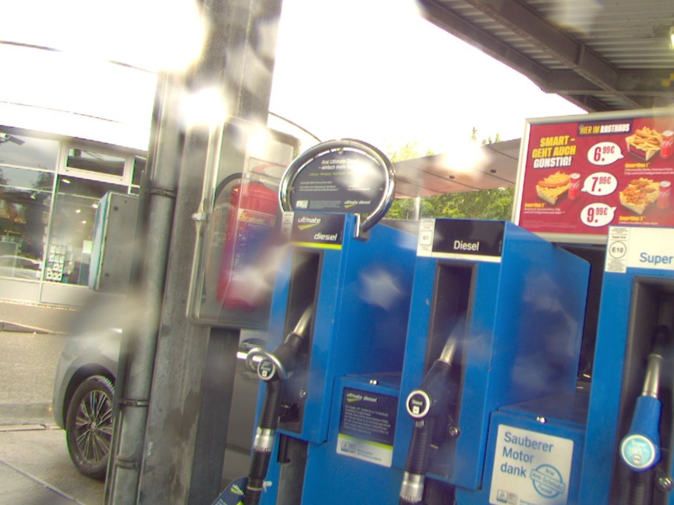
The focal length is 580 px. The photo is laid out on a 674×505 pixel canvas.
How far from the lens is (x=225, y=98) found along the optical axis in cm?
213

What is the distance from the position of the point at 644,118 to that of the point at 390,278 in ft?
2.30

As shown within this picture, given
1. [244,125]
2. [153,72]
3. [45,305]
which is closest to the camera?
[244,125]

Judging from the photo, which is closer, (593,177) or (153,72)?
(593,177)

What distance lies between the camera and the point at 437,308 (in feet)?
5.46

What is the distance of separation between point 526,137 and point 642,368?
1.26 m

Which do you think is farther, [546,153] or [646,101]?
[546,153]

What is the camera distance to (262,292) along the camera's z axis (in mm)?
1933

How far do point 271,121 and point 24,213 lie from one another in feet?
64.6

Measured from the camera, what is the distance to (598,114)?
1.34 m

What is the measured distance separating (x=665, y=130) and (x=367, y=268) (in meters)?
0.73

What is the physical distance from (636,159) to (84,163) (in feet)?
57.6

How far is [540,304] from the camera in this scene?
4.16ft

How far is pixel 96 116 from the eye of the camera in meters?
14.0

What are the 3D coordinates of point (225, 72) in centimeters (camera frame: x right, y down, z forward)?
(-38, -60, 215)

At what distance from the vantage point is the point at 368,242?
1359 mm

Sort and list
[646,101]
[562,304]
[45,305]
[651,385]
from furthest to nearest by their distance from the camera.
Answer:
[45,305] → [651,385] → [562,304] → [646,101]

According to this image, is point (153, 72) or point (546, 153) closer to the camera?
point (546, 153)

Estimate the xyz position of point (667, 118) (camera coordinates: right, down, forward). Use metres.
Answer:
(0.75, -0.30, 1.26)

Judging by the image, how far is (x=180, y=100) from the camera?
2154 millimetres

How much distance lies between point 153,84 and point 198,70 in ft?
0.90

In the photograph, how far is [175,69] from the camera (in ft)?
7.07

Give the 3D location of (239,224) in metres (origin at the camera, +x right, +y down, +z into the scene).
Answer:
(-0.29, -0.08, 1.84)
